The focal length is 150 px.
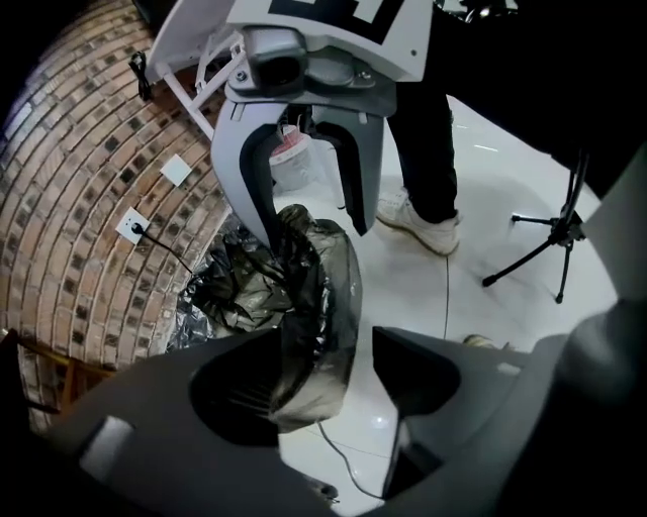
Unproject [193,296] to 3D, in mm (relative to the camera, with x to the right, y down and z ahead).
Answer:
(-195, 60, 178)

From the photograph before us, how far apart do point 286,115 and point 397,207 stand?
1.154ft

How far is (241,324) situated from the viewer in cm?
23.8

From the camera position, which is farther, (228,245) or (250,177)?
(228,245)

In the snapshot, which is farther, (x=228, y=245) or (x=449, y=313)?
(x=449, y=313)

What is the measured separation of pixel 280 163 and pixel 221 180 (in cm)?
62.1

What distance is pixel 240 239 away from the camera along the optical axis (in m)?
0.207

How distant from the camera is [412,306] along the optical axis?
0.311 metres

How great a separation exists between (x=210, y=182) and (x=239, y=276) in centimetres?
52.9

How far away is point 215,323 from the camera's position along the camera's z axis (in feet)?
0.571

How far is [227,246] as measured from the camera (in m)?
0.209

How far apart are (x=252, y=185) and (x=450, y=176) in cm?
33.7

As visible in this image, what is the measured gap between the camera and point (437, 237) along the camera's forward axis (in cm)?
31.2

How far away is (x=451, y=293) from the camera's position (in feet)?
0.956

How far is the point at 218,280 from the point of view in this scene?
0.682ft

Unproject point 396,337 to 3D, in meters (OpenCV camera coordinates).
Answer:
(0.035, 0.042, 0.068)

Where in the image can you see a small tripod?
[551, 242]
